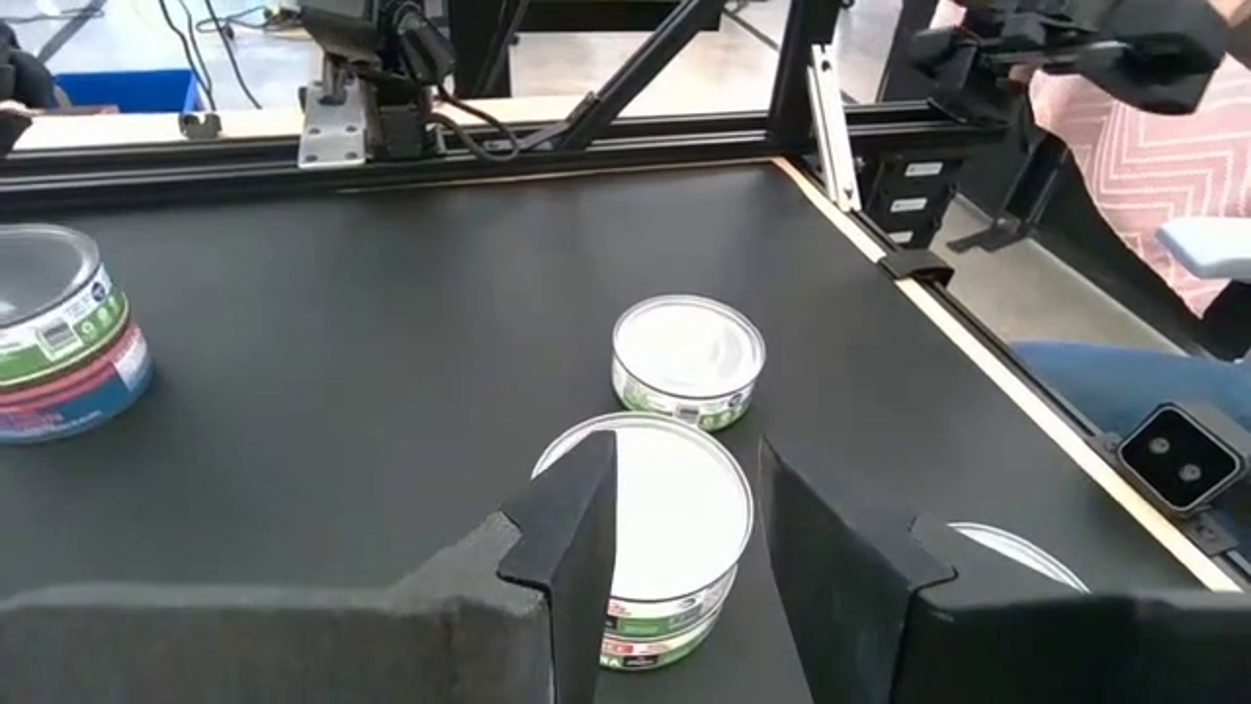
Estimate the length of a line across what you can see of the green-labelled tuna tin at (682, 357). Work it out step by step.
Actual span ~ 8.0 cm
Edges: (614, 338), (755, 378)
Apparent span = sqrt((755 - 614)**2 + (378 - 338)**2) = 147 px
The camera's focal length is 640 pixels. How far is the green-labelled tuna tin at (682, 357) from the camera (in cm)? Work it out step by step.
Depth = focal length * actual span / apparent span = 640 * 8.0 / 147 = 34.8 cm
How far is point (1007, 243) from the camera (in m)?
2.20
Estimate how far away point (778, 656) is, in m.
0.26
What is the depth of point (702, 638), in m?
0.26
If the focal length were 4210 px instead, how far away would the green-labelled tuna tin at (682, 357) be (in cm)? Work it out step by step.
Depth = focal length * actual span / apparent span = 4210 * 8.0 / 147 = 229.1 cm
